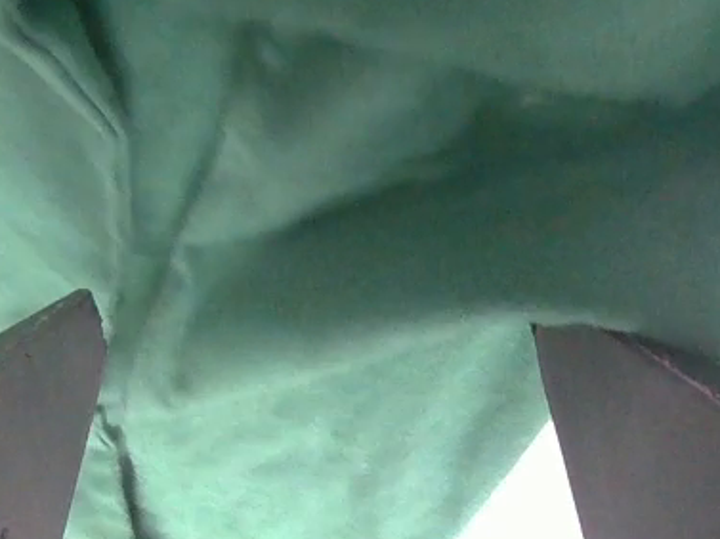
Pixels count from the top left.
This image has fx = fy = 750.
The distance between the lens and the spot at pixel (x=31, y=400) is 11.1 centimeters.
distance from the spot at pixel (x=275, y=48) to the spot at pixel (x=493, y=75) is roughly 3.6 centimeters
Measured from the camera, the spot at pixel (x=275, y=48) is 11.9 centimeters away.
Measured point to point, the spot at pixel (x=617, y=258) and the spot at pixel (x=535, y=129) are 2.4 centimeters apart.
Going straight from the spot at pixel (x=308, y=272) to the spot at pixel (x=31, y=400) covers 5.2 centimeters.
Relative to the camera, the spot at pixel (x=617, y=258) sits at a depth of 11.5 centimeters.
